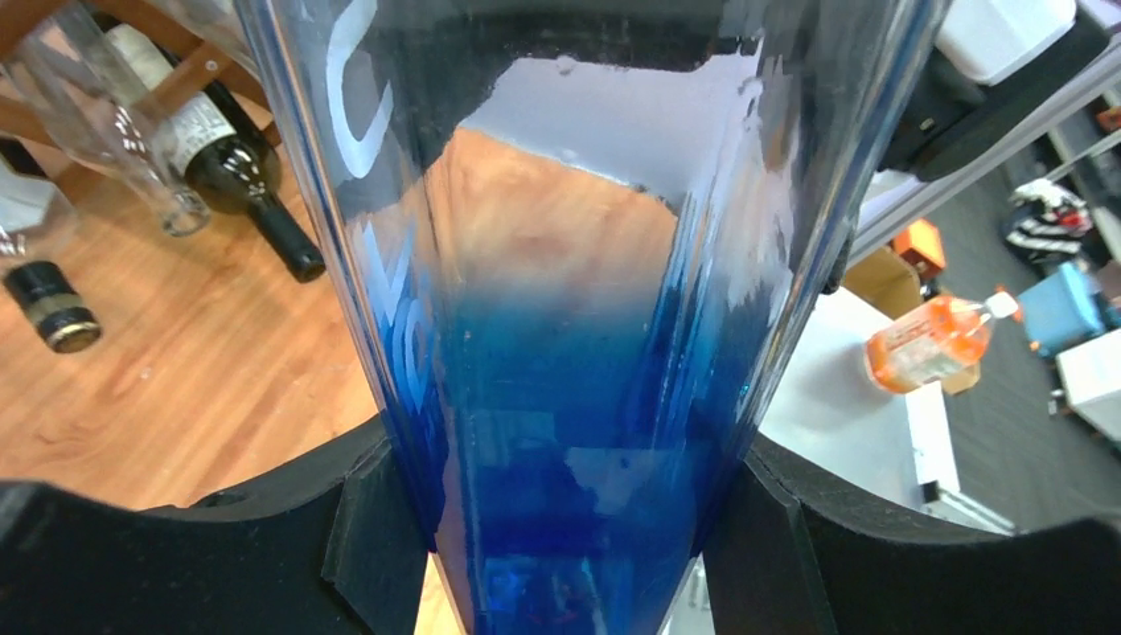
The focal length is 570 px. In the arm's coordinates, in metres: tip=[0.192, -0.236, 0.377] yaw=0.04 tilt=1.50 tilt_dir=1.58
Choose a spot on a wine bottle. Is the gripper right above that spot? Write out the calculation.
Wine bottle: at (228, 162)
Spot straight below the gripper: (366, 606)
Error right in the picture ≈ -0.180 m
Error up in the picture ≈ 0.264 m
Picture right, in the arm's axes = (cos(yaw), sin(yaw)) = (cos(0.04), sin(0.04)) = (0.999, 0.040)
Picture up, in the arm's axes = (-sin(yaw), cos(yaw)) = (-0.040, 0.999)
Move = error right × picture right + error up × picture up = -0.180 × (0.999, 0.040) + 0.264 × (-0.040, 0.999) = (-0.190, 0.257) m
Target = tip + move = (0.192, -0.236) + (-0.190, 0.257) = (0.002, 0.021) m
Distance to move = √((-0.190)² + 0.257²) = 0.320 m
Lined up (within 0.02 m)? 0.320 ≥ 0.02, so no
